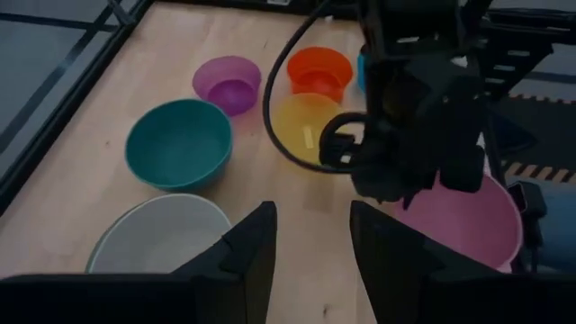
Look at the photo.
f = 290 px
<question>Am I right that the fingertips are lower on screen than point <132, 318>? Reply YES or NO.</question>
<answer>NO.</answer>
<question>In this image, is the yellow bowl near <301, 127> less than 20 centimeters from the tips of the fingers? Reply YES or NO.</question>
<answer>NO.</answer>
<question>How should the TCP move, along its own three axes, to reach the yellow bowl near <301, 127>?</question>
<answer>Right: 0.9 centimeters, down: 5.4 centimeters, forward: 39.1 centimeters.</answer>
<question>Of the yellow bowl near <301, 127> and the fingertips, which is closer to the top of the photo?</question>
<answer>The yellow bowl near <301, 127>.</answer>
